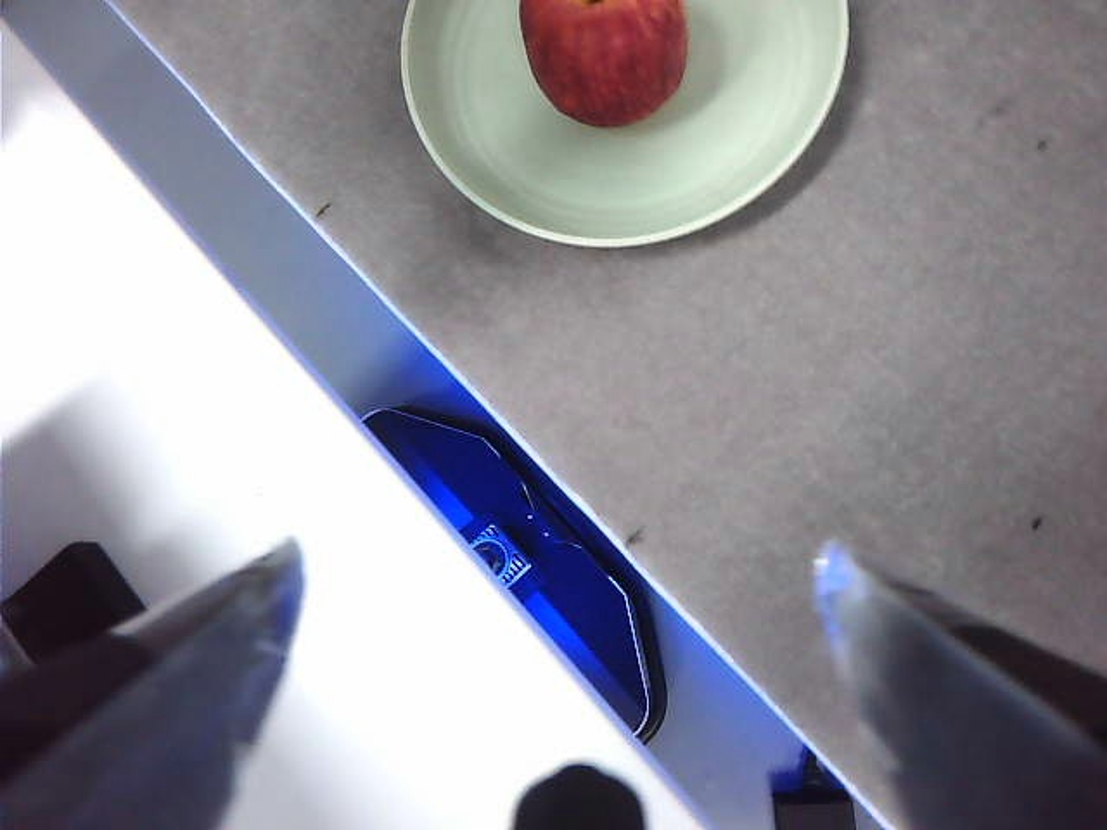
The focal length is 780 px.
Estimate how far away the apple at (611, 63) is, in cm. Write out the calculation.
Physical size ≈ 6.4 cm
Opposite edges: (530, 63), (685, 63)
Size in pixels = 685 - 530 = 155 px
Distance = focal length × physical size / size in pixels = 780 × 6.4 / 155 = 32.2 cm
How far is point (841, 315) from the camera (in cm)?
34.4
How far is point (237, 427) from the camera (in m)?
0.370
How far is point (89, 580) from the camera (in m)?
0.346
